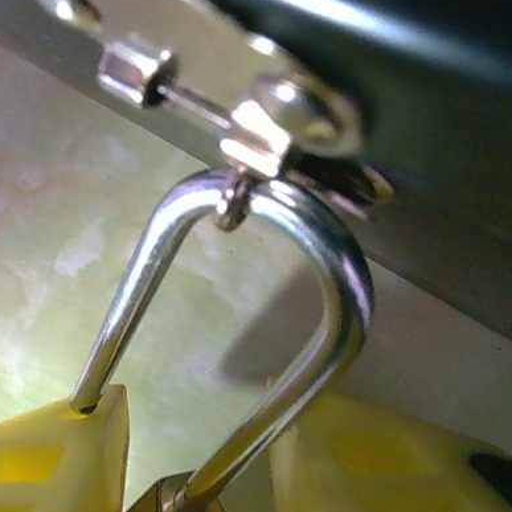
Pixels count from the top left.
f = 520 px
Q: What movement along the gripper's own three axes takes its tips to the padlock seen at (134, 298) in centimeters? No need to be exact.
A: left: 1 centimetre; up: 4 centimetres; back: 2 centimetres
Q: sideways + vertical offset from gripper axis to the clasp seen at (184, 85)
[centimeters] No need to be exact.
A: left: 0 centimetres; up: 6 centimetres
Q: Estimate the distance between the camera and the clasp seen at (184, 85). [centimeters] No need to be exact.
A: 5 centimetres
